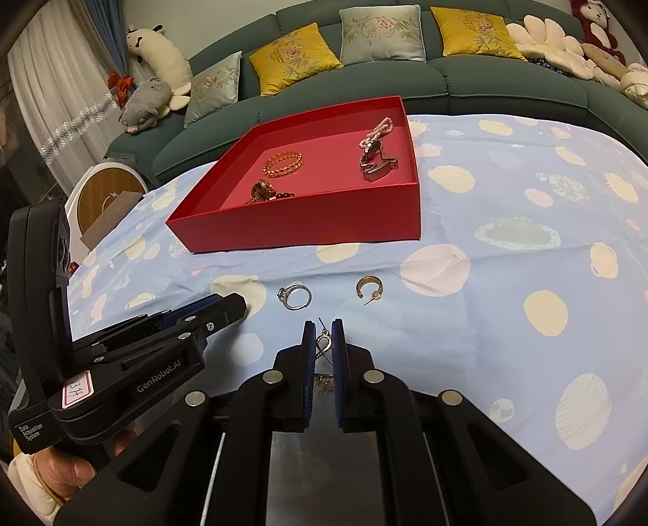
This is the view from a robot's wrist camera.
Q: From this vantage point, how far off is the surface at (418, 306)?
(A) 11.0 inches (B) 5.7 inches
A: (B) 5.7 inches
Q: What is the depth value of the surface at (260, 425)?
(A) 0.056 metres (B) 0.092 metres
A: (A) 0.056 metres
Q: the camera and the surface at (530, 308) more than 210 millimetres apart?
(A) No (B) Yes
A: (A) No
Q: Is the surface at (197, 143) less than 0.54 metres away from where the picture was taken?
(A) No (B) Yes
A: (A) No
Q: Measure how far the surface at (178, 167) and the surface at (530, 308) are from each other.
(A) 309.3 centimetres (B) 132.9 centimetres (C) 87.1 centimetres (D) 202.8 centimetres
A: (B) 132.9 centimetres
